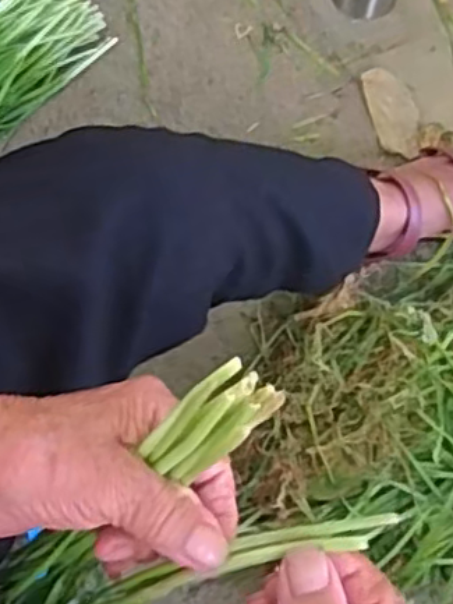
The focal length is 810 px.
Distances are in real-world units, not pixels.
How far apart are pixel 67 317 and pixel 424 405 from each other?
415 mm

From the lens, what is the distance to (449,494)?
73.0 cm

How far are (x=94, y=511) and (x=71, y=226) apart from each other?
152 mm

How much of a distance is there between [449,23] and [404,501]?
56.8cm

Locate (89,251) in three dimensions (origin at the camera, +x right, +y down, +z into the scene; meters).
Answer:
(-0.071, -0.026, 0.419)

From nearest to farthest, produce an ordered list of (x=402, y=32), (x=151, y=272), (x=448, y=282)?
(x=151, y=272) < (x=448, y=282) < (x=402, y=32)

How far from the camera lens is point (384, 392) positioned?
73.1 centimetres

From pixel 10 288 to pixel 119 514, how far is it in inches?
5.59

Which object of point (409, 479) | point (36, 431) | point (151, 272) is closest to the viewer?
point (36, 431)

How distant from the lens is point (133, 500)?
0.322m

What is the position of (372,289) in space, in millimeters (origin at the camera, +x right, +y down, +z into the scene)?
(144, -13, 803)

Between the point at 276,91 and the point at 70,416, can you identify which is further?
the point at 276,91

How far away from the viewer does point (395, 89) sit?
90.2 cm

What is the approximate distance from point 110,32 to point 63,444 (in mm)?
720

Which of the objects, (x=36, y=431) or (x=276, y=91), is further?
(x=276, y=91)

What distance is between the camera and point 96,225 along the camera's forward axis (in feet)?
1.365

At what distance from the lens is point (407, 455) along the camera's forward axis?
0.731m

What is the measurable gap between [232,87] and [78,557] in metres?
0.648

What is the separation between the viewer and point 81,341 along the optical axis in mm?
433

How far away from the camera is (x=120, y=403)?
340 millimetres

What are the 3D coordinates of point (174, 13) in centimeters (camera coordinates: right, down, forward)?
(-6.2, -34.7, 94.8)

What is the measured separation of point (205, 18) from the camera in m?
0.946

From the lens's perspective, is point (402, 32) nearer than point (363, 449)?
No
